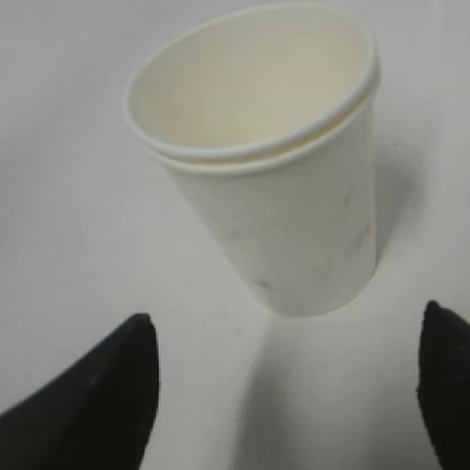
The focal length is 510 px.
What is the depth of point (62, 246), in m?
0.248
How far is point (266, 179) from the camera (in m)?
0.127
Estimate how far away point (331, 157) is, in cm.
13.3
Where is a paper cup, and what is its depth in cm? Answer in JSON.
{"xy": [251, 107], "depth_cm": 17.8}
